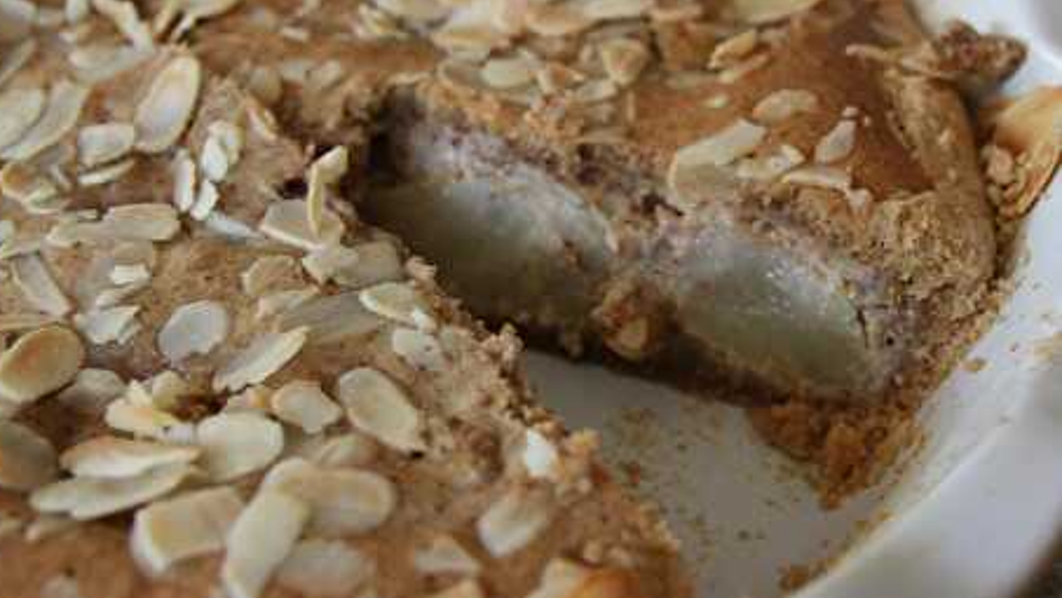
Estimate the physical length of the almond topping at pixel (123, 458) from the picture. 1.7 cm end to end.
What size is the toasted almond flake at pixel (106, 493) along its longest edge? About 1.9 cm.
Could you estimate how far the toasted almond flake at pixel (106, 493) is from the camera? It's about 29.8 cm away.
